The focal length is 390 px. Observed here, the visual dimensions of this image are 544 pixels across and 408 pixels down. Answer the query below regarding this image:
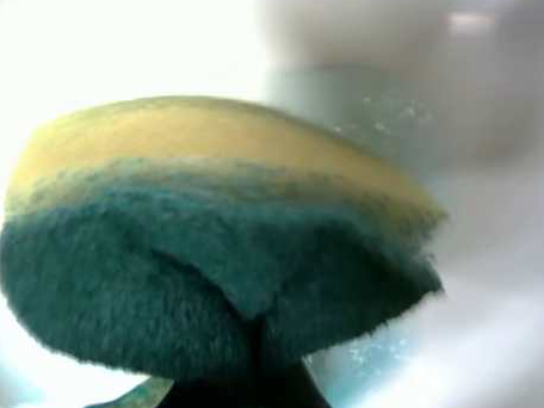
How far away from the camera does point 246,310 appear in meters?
0.076

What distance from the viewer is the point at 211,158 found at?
8.7cm

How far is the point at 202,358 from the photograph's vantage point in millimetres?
69

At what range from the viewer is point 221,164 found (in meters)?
0.086

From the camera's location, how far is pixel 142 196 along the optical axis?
83mm

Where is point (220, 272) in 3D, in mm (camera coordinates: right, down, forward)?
(-11, 14, 80)

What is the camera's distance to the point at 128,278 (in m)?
0.080

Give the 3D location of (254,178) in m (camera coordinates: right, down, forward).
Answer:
(-0.004, -0.006, 0.087)

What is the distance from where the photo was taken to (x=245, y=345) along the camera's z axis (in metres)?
0.072

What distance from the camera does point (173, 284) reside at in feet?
0.257

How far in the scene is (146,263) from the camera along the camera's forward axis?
8.1cm

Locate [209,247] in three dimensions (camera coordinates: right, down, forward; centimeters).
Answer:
(-1.3, 0.9, 8.1)
